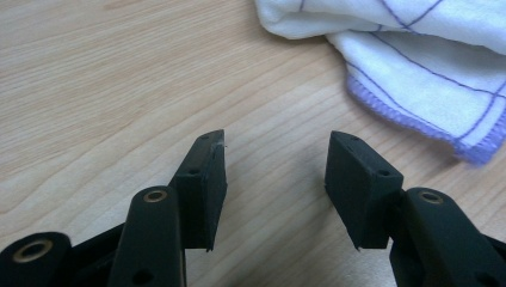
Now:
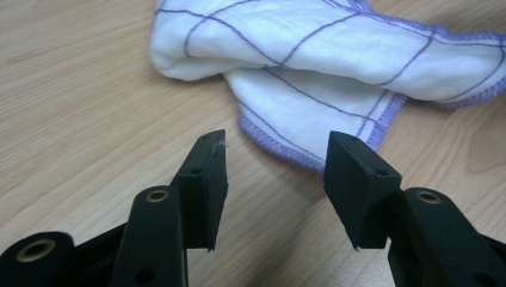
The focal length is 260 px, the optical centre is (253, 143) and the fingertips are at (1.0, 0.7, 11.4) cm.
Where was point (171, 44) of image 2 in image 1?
out of view
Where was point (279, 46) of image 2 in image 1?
[412, 3]
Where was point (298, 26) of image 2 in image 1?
out of view
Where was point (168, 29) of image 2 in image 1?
out of view
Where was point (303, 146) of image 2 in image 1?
[424, 117]
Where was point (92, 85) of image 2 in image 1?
[189, 36]
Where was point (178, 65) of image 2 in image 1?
[285, 20]
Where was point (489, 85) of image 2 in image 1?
out of view
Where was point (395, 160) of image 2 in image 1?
out of view
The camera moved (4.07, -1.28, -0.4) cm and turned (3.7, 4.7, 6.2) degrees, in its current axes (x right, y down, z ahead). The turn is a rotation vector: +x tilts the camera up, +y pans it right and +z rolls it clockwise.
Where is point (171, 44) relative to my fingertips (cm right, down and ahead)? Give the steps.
In image 1: out of view, so can't triangulate
Depth by eye ≈ 13.2 cm
Right of the camera = (x - centre x) * depth / focal length = (171 - 253) * 13.2 / 260 = -4.2 cm
Down from the camera = (y - centre y) * depth / focal length = (44 - 143) * 13.2 / 260 = -5.0 cm
From the fingertips = (right, down, depth) - fingertips = (-4.2, -5.0, 13.2) - (1.0, 0.7, 11.4) = (-5.2, -5.7, 1.8) cm
Between the fingers? no
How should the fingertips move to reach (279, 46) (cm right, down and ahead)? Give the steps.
In image 1: (412, 3)
Lens distortion: small
Without the rotation = (412, 3) rotated by (-3.7, -4.7, -6.2) degrees = (366, 15)
Parallax in x = 366 - 279 = 87 px
Pixels from centre = 366 - 253 = 113 px
Depth = (focal length * move right - pixels from centre * move ahead) / parallax = (260 * 4.07 - 113 * (-0.4)) / 87 = (1058.2 - (-45.2)) / 87 = 1103.4 / 87 = 12.7 cm
Right of the camera = (x - centre x) * depth / focal length = (279 - 253) * 12.7 / 260 = 1.3 cm
Down from the camera = (y - centre y) * depth / focal length = (46 - 143) * 12.7 / 260 = -4.7 cm
From the fingertips = (right, down, depth) - fingertips = (1.3, -4.7, 12.7) - (1.0, 0.7, 11.4) = (0.3, -5.4, 1.3) cm
Between the fingers? no
